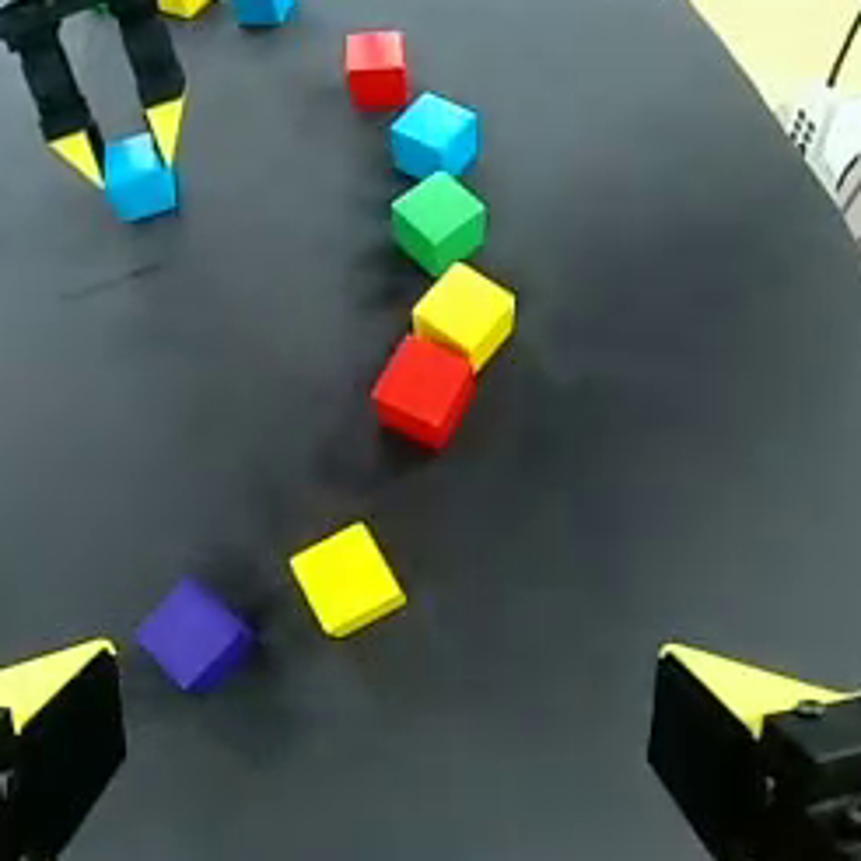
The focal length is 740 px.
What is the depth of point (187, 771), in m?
0.259
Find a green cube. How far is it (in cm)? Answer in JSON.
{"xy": [439, 215], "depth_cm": 31.3}
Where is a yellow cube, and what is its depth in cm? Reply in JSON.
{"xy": [344, 579], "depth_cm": 25.8}
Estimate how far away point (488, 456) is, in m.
0.299
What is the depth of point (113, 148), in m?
0.352
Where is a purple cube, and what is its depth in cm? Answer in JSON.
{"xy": [190, 631], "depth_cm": 25.4}
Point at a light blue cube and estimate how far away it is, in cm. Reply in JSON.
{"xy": [439, 134], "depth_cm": 33.0}
